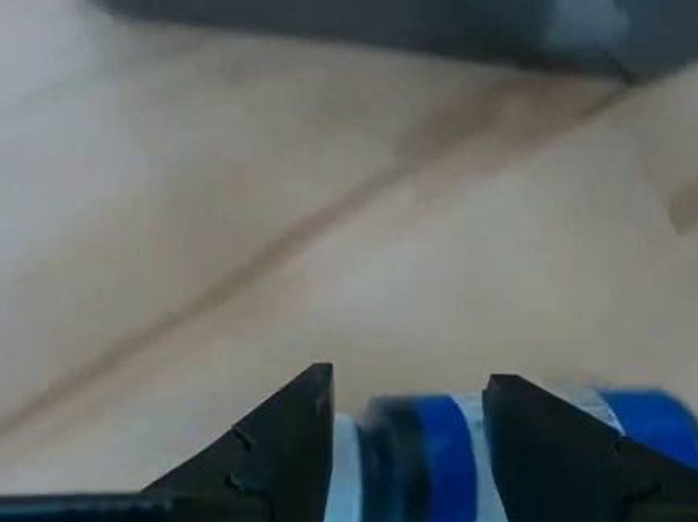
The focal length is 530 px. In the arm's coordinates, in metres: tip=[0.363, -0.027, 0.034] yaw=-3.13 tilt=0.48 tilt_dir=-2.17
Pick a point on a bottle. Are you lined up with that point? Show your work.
Bottle: pixel (422, 472)
Where the gripper would land: (377, 377)
Error right in the image ≈ 0.001 m
Error up in the image ≈ -0.017 m
Image right, in the arm's axes = (cos(yaw), sin(yaw)) = (cos(-3.13), sin(-3.13)) = (-1.000, -0.012)
Image up, in the arm's axes = (-sin(yaw), cos(yaw)) = (0.012, -1.000)
Move = error right * image right + error up * image up = 0.001 * (-1.000, -0.012) + (-0.017) * (0.012, -1.000) = (-0.001, 0.017) m
Target = tip + move = (0.363, -0.027) + (-0.001, 0.017) = (0.362, -0.010) m
Length of the move = sqrt((-0.001)^2 + 0.017^2) = 0.017 m
Lined up (within 0.02 m)? 0.017 < 0.02, so yes
